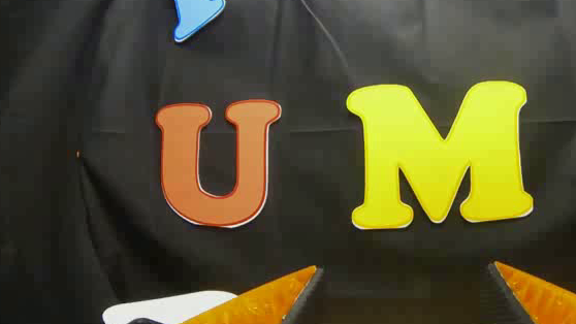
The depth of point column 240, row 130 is 26.3 inches.
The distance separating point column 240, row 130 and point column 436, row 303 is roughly 21.7 inches.
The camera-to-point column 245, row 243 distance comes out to 26.4 inches.
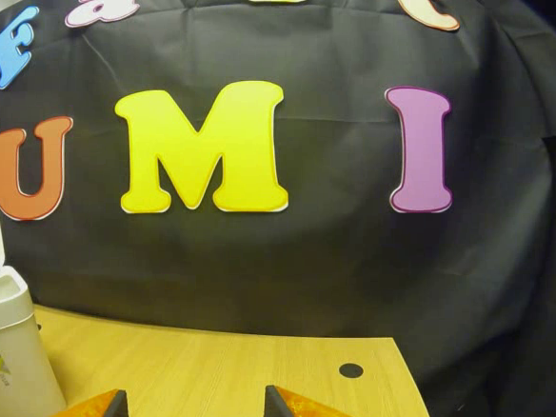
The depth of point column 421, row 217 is 23.8 inches.
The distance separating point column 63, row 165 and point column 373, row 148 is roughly 27.3 inches.
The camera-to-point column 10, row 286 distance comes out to 13.6 inches.
